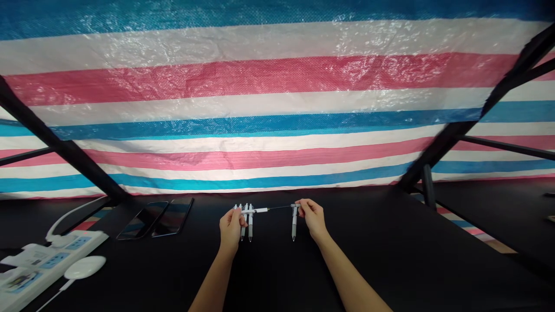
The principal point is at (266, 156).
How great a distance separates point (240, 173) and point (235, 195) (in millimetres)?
195

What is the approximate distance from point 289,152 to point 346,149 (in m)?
0.17

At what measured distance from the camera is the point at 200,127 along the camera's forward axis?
1.073 ft

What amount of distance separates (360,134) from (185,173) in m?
0.53

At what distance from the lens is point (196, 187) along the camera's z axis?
1.586 feet

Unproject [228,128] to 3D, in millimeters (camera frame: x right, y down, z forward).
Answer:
(-89, -88, 322)

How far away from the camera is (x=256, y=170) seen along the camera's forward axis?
1.383ft

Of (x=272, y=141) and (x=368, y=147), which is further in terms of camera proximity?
(x=368, y=147)

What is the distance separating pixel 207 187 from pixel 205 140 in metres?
0.23

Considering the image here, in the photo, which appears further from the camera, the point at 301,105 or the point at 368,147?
the point at 368,147

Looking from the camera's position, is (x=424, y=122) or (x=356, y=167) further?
(x=356, y=167)

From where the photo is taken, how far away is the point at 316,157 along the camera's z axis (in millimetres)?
405

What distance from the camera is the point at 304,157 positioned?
404 mm

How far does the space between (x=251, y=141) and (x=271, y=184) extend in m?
0.23

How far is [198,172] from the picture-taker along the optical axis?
417 mm

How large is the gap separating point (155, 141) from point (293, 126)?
39.5cm

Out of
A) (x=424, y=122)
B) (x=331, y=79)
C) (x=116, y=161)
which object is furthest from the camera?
(x=116, y=161)

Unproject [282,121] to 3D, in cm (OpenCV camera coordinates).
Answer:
(3.7, -10.8, 32.0)

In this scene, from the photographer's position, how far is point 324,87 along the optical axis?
0.28m

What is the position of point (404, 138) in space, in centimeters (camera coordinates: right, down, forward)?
(40.9, -7.2, 40.4)

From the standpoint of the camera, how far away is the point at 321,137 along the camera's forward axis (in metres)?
0.36

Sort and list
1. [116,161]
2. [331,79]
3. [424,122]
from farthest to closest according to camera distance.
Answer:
[116,161], [424,122], [331,79]

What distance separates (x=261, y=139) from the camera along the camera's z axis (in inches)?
14.23
